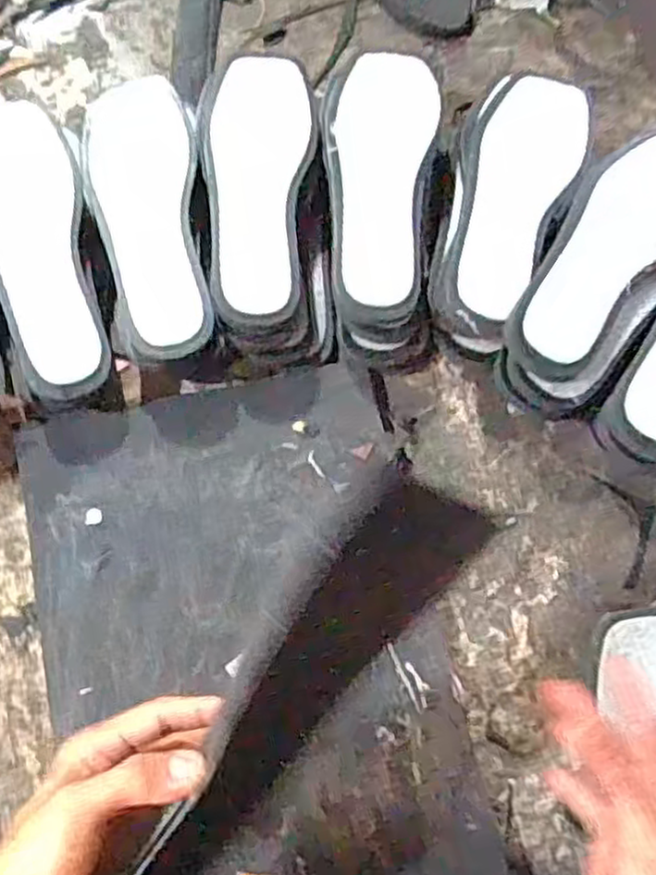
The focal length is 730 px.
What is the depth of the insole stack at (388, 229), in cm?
61.4
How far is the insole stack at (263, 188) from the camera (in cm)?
61.3
